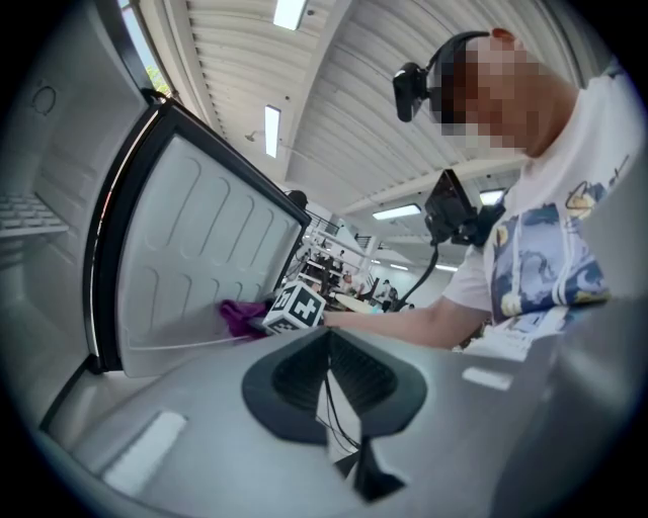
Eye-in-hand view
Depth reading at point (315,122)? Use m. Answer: Approx. 1.71 meters.
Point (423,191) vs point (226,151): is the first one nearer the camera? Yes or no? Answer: No.
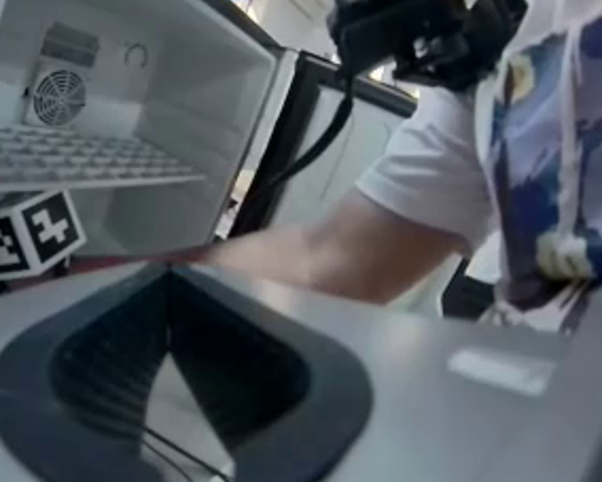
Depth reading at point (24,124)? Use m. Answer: Approx. 0.26 meters.
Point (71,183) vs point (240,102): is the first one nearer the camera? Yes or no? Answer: Yes.
